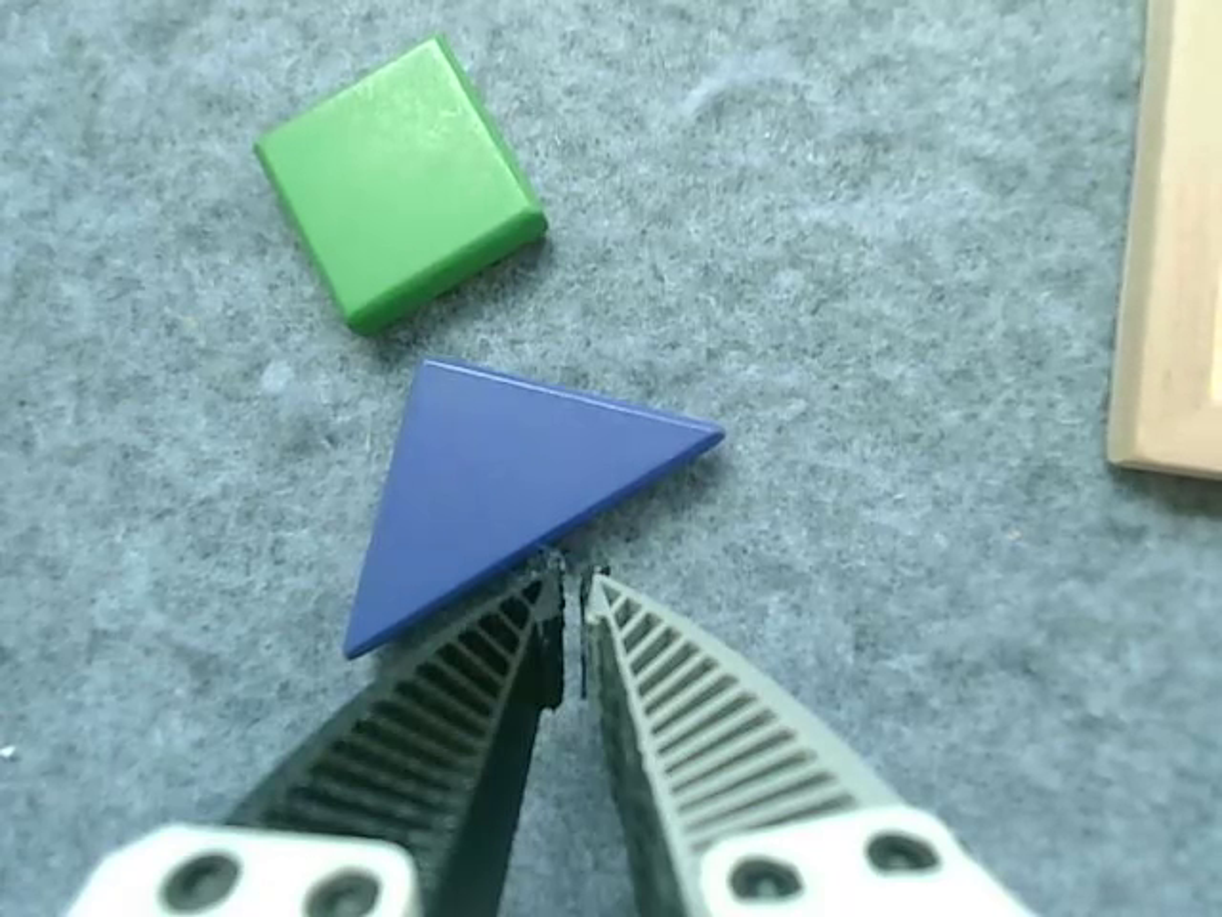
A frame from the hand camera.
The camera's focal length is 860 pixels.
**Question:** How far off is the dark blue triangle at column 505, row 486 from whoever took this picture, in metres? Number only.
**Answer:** 0.127

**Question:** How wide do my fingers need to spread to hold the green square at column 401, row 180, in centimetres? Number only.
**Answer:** 3.5

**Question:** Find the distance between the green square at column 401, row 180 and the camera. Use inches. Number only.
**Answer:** 5.3

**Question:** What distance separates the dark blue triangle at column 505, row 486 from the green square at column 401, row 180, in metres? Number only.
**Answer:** 0.051

